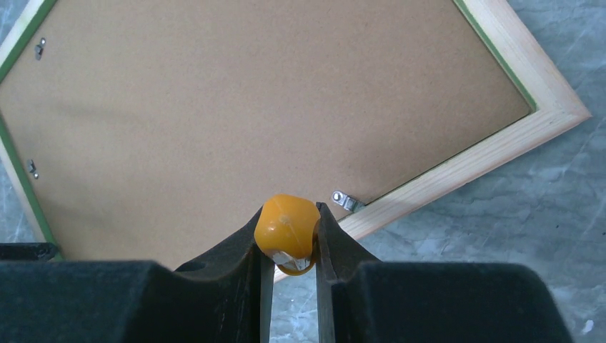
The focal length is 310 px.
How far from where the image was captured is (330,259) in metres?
0.080

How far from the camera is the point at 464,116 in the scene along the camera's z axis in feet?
0.584

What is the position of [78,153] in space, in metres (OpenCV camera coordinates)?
(-0.219, -0.015, 0.293)

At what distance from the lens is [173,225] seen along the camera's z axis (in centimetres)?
25.5

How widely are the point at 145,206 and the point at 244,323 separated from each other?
0.772 feet

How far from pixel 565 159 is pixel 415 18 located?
0.113 m

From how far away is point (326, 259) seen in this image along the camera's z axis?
0.081m

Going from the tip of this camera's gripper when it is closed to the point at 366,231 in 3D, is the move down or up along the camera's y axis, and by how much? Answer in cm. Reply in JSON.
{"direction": "down", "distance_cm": 2.0}

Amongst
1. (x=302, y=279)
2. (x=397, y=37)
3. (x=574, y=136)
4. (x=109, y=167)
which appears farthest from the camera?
(x=109, y=167)

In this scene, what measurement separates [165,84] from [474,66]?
0.228 metres

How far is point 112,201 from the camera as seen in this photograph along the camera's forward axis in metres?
0.280

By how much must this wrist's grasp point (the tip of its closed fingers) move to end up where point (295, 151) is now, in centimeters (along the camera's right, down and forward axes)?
(-0.4, -3.1, 6.9)

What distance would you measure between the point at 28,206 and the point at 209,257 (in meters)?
0.360

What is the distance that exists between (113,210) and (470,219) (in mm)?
291

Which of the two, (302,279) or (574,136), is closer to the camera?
(574,136)

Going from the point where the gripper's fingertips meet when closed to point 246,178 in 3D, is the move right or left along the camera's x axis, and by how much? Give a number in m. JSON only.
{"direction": "left", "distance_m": 0.040}

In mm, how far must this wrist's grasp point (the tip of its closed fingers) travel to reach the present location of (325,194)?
64

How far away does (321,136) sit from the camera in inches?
8.33

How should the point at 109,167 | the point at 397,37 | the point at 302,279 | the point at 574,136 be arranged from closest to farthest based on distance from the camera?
the point at 574,136 → the point at 397,37 → the point at 302,279 → the point at 109,167

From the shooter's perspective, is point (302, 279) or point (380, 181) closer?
point (380, 181)

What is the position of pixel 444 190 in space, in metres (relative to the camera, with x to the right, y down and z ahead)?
(0.081, 0.012, 0.184)

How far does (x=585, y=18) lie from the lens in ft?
0.507

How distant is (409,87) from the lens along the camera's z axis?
0.619ft

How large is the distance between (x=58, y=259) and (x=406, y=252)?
0.348m

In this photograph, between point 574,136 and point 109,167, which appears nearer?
point 574,136

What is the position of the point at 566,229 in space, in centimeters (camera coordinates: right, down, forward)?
(13.8, 3.2, 16.4)

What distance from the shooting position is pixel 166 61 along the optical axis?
0.254 m
